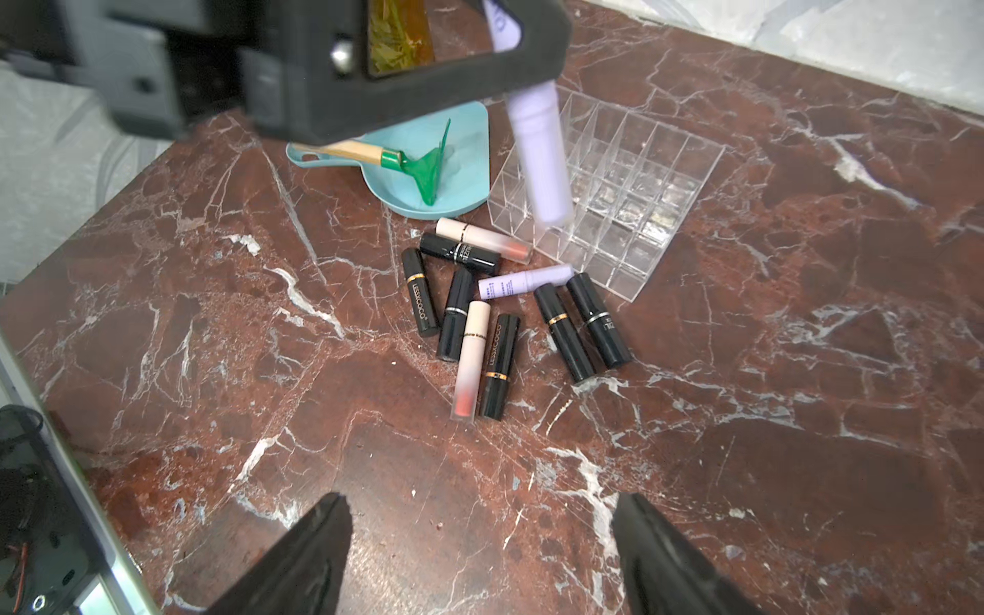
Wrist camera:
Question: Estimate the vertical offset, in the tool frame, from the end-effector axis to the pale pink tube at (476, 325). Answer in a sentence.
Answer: The up/down offset of the pale pink tube at (476, 325) from the tool axis, in the tool frame, is 51 mm down.

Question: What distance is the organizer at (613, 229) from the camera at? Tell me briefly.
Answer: Roughly 304 mm.

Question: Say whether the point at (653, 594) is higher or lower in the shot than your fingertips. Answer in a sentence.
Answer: In the shot, the point at (653, 594) appears lower than the fingertips.

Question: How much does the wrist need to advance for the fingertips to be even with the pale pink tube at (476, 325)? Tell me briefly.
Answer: Estimated 188 mm.

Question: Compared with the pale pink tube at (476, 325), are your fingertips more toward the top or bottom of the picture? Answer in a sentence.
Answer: The fingertips are closer to the bottom edge than the pale pink tube at (476, 325).

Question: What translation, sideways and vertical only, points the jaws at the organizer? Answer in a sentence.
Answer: Move 114 mm to the right and 11 mm up to align with the organizer.

